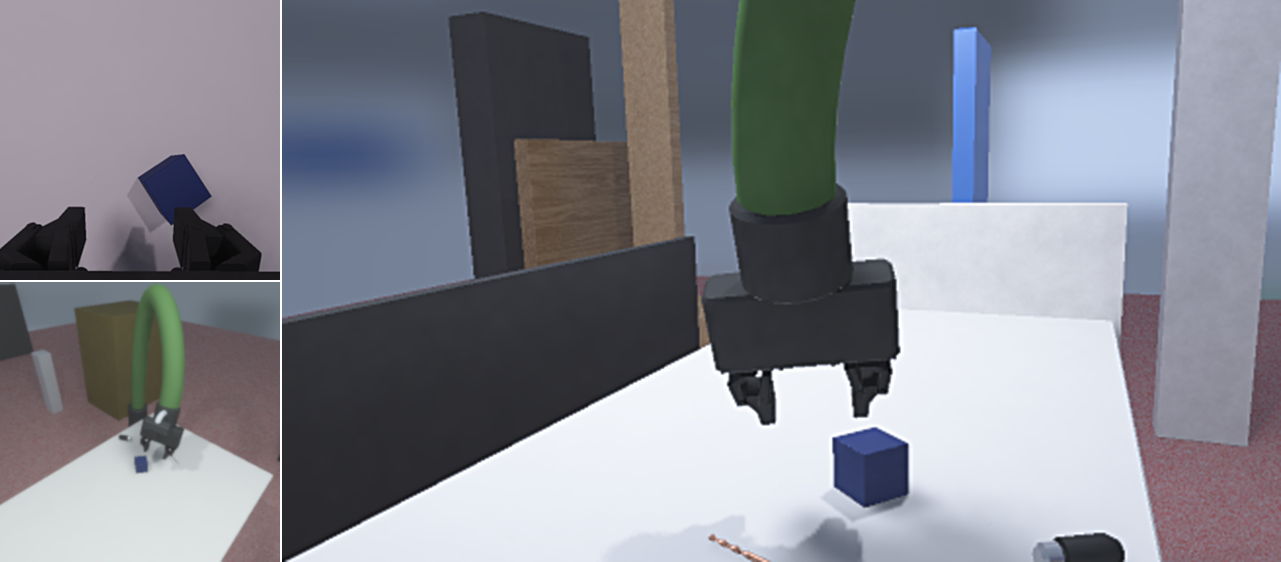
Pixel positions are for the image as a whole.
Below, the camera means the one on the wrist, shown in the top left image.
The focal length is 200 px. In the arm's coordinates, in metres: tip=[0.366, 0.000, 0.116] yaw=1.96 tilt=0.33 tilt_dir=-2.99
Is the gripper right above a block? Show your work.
Block: at (174, 186)
Going straight down, the gripper lands at: (124, 201)
Error right in the picture ~ 0.037 m
Error up in the picture ~ 0.018 m
Picture right, in the arm's axes = (cos(yaw), sin(yaw)) = (cos(1.96), sin(1.96)) = (-0.379, 0.925)
Picture up, in the arm's axes = (-sin(yaw), cos(yaw)) = (-0.925, -0.379)
Move = error right * picture right + error up * picture up = 0.037 * (-0.379, 0.925) + 0.018 * (-0.925, -0.379) = (-0.031, 0.027) m
Goal = tip + move = (0.366, 0.000) + (-0.031, 0.027) = (0.335, 0.027) m
Length of the move = sqrt((-0.031)**2 + 0.027**2) = 0.041 m
Lined up (within 0.02 m)? 0.041 >= 0.02, so no
